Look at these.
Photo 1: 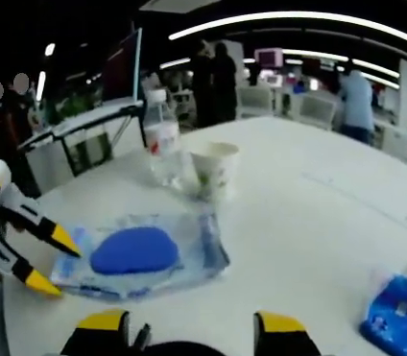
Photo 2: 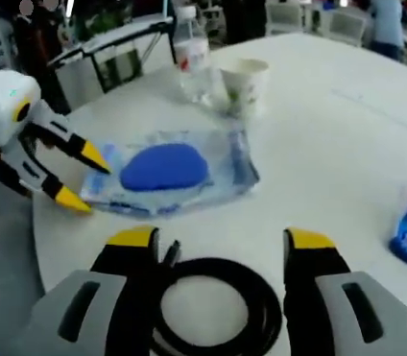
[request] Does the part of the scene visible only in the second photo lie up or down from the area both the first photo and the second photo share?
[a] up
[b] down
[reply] b
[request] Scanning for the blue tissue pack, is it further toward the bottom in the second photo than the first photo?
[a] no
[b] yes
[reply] a
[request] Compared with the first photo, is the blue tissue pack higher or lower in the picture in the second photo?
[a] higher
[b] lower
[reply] a
